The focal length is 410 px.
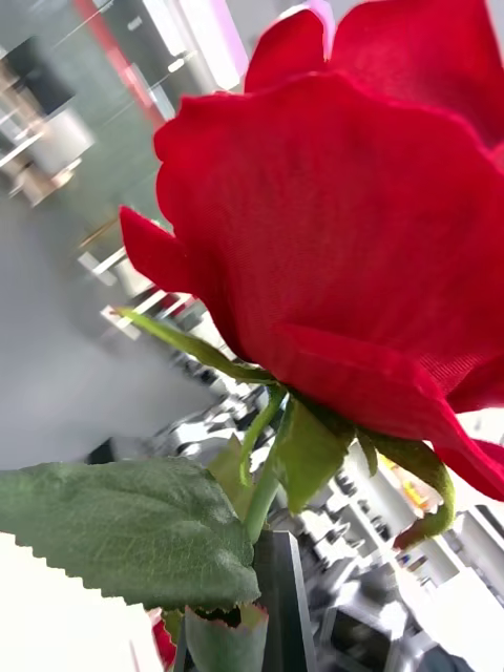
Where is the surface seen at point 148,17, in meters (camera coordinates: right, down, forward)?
(-1.015, -3.209, 4.086)

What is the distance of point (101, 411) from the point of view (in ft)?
9.663

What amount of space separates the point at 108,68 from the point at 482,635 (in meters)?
6.018

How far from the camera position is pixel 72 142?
425.2 centimetres

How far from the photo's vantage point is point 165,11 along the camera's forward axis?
13.450 ft

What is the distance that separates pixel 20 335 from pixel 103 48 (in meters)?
3.181

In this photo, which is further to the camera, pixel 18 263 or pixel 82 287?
pixel 82 287

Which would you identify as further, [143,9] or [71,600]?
[143,9]

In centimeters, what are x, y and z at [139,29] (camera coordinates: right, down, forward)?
(-111.5, -309.6, 410.5)

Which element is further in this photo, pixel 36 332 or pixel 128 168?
pixel 128 168

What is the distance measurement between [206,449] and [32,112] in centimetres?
366.8

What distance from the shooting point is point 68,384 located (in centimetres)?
279.8

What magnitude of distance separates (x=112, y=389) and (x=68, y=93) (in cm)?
292.6

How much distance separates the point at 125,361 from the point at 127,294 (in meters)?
2.091

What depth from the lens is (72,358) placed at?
10.259 feet

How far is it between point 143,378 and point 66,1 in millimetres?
3549

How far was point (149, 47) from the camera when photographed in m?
4.244

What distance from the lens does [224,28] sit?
394.1 cm

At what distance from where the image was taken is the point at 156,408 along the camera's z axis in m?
3.907

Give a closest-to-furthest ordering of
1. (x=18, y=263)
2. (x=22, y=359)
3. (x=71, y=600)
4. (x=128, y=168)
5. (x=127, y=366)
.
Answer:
(x=71, y=600), (x=22, y=359), (x=18, y=263), (x=127, y=366), (x=128, y=168)

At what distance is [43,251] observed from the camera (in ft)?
13.531

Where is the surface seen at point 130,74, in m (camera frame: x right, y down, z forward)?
(-1.263, -2.790, 4.327)

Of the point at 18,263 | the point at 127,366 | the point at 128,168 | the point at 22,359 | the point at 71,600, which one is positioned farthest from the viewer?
the point at 128,168
